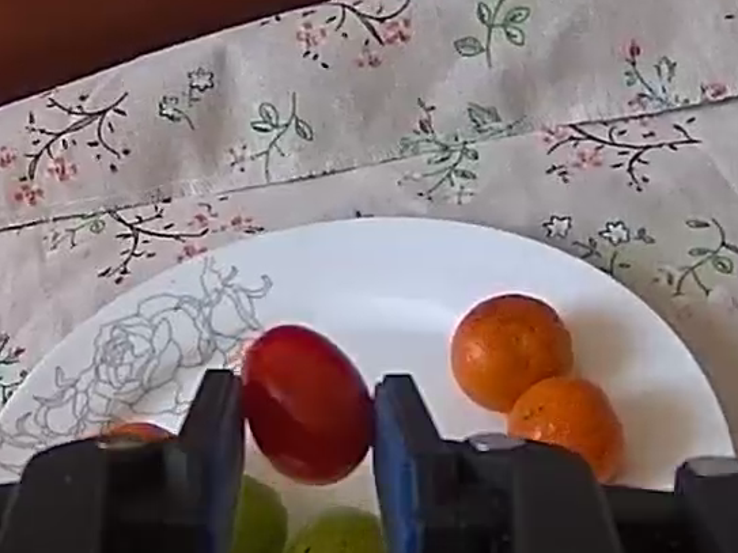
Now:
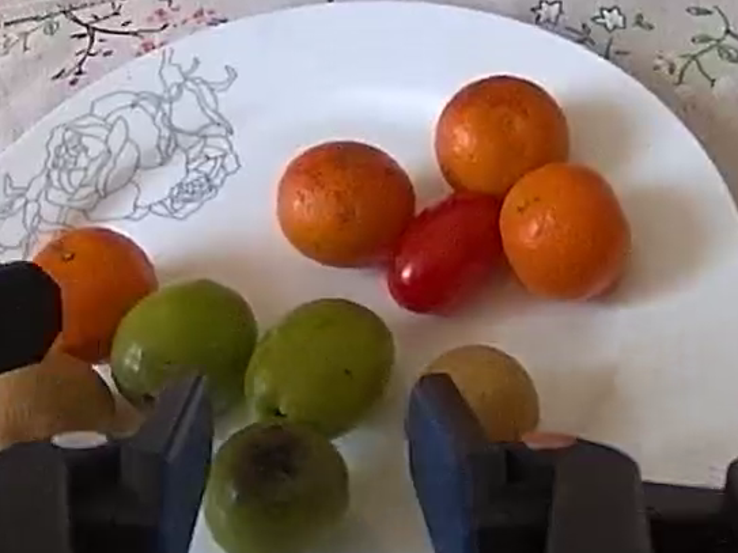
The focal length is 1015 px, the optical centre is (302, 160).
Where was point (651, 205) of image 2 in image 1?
[643, 412]
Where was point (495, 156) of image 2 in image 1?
[503, 370]
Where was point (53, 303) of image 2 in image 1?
hidden
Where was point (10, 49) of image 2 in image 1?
[58, 244]
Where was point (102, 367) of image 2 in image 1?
hidden
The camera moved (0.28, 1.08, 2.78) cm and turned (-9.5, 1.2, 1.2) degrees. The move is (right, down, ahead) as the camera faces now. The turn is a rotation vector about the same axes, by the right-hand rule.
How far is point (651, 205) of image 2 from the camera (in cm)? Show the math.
In image 1: (643, 412)
Lens distortion: too large to triangulate
Depth ≈ 22.5 cm
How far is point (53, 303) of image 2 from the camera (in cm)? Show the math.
In image 1: hidden, so can't triangulate
Depth ≈ 17.0 cm
